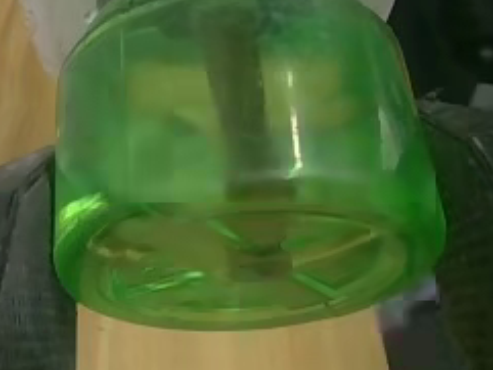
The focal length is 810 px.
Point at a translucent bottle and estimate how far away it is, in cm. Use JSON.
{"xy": [248, 187], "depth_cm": 7.7}
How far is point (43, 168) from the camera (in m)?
0.089
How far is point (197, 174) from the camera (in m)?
0.077
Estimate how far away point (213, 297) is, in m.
0.095
